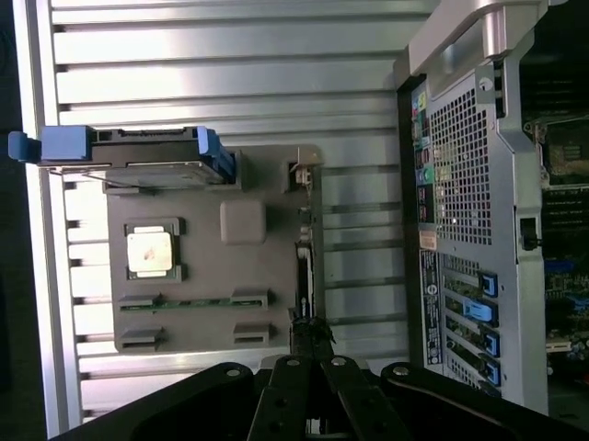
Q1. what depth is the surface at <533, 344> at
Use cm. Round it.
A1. 22 cm.

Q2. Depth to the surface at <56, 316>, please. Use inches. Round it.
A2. 15 in.

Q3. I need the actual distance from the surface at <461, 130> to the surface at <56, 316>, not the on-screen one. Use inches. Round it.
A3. 17 in.

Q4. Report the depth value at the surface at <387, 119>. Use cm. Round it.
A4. 38 cm.

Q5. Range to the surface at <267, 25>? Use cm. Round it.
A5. 37 cm.

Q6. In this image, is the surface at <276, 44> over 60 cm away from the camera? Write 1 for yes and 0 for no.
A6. 0

